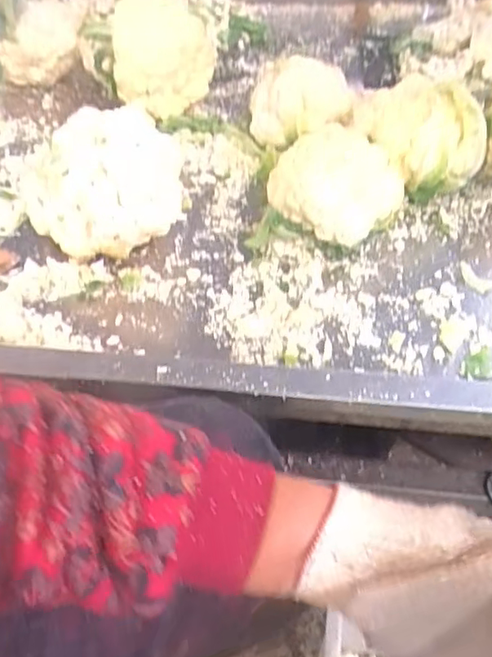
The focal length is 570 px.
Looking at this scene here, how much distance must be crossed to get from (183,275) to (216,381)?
8.67 inches

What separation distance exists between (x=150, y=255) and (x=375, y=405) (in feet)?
1.18

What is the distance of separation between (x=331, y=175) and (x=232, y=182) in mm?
212

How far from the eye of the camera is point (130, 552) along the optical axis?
28.8 centimetres

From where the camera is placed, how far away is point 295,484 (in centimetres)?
32.3

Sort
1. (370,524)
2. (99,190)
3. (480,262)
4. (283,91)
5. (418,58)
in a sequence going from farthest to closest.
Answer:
(418,58) > (283,91) > (480,262) > (99,190) > (370,524)

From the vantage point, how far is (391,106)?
2.467 feet

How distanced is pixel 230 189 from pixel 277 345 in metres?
0.30

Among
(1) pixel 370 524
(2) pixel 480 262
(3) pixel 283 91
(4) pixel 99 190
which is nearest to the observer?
(1) pixel 370 524

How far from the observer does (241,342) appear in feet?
2.02

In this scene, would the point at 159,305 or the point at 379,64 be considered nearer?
the point at 159,305

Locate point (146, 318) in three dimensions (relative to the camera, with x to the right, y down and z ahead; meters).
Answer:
(-0.112, -0.011, 0.641)

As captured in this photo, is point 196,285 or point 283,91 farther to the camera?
point 283,91

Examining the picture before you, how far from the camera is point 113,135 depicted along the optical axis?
661 millimetres

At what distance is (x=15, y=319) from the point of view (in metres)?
0.63

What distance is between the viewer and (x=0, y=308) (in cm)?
65.0

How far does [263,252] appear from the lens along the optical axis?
71.1 cm

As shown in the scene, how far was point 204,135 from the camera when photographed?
898 millimetres

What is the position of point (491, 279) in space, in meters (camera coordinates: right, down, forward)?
(0.293, -0.058, 0.679)

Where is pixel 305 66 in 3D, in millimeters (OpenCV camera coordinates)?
(87, -381, 835)

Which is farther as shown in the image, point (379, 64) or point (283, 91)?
point (379, 64)

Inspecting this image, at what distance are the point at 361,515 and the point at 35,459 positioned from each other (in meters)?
0.17

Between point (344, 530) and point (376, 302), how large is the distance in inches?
15.47
